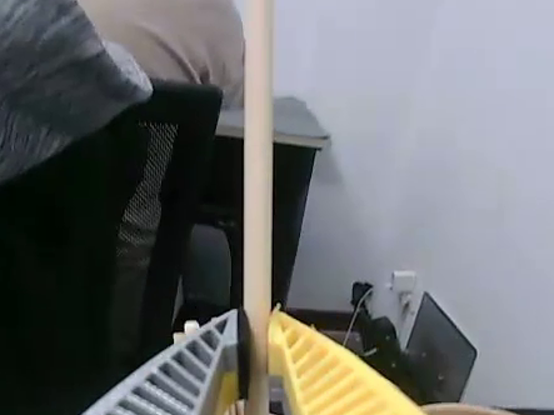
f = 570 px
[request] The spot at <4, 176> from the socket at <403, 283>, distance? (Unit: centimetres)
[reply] Roughly 124.4 centimetres in a straight line.
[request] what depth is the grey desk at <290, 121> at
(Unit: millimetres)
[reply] Maybe 1491 millimetres.
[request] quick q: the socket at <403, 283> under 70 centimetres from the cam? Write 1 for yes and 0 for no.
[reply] 0
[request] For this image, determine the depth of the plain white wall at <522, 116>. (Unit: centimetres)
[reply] About 108.6 centimetres from the camera.
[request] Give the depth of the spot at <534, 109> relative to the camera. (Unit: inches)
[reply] Estimated at 41.4 inches.
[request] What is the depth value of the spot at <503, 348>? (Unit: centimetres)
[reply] Around 108.9 centimetres.
